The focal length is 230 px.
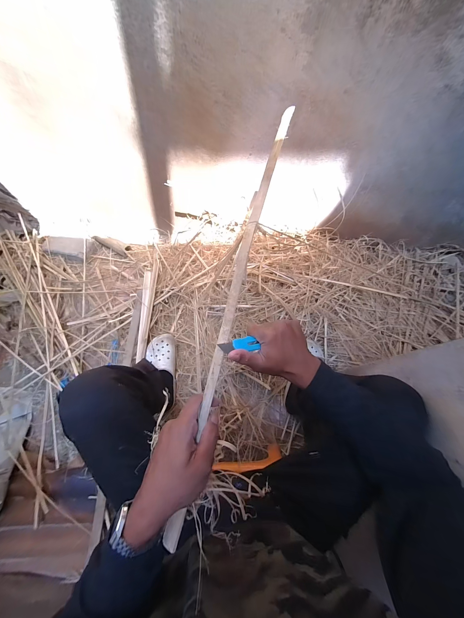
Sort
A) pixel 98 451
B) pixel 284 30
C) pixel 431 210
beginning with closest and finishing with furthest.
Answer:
pixel 98 451, pixel 284 30, pixel 431 210

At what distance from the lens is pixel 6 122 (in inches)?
33.48

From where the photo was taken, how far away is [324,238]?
3.021 feet

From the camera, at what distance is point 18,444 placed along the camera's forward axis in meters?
0.717

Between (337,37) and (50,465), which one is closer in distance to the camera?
(337,37)

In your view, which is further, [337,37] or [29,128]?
[29,128]

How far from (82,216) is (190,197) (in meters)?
0.557

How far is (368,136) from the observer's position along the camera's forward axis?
619mm

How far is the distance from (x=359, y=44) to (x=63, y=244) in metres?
1.183

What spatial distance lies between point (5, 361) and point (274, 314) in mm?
1036

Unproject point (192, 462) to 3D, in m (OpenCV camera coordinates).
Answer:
(-0.044, 0.169, 0.251)

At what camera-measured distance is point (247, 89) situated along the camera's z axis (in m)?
0.561

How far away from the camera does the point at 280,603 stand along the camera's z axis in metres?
0.229

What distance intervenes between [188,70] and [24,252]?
986mm

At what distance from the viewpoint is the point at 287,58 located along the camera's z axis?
500 millimetres

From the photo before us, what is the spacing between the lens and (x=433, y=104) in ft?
1.758

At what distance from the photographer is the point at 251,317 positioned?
884mm

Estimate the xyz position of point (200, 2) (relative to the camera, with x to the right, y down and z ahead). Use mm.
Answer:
(-60, -590, 439)

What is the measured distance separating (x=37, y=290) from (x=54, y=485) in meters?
0.716

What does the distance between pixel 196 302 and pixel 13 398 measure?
69.4cm

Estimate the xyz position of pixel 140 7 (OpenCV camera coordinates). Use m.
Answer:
(-0.182, -0.601, 0.453)

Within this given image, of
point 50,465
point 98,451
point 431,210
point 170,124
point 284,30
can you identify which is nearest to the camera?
point 98,451

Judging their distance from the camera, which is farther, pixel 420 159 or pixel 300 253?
pixel 300 253
